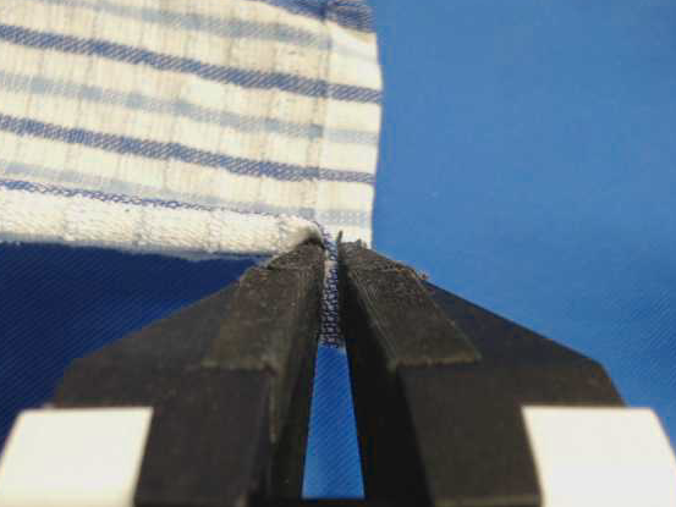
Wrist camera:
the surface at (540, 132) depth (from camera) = 24 cm.
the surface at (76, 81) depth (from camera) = 21 cm.
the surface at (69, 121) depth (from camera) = 21 cm.
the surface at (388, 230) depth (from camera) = 22 cm.
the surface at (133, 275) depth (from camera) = 21 cm.
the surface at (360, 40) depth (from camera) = 23 cm.
